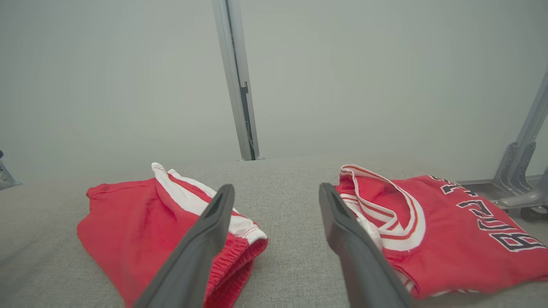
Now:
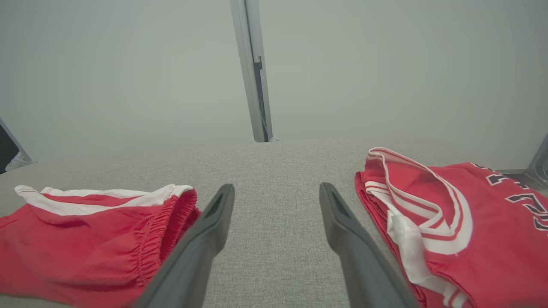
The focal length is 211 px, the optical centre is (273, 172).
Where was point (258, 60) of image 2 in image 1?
[244, 85]
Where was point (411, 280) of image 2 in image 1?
hidden
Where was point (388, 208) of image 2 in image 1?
[356, 216]
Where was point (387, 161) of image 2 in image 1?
[356, 175]
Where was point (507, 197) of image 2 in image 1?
[457, 204]
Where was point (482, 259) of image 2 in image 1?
[430, 254]
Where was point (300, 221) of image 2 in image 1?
[283, 230]
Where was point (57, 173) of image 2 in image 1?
[48, 193]
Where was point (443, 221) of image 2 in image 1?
[398, 224]
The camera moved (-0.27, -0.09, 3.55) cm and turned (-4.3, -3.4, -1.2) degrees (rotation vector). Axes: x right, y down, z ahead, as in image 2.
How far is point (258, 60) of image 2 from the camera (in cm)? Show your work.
Same point in image 1: (244, 85)
Lens distortion: small
Without the rotation = (244, 85) rotated by (4.3, 3.4, 1.2) degrees = (258, 66)
Disparity in y = 66 - 60 = 6 px, too small to triangulate
Depth by eye ≈ 62.7 cm
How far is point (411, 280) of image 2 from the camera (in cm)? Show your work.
Same point in image 1: hidden, so can't triangulate
Depth by eye ≈ 16.5 cm
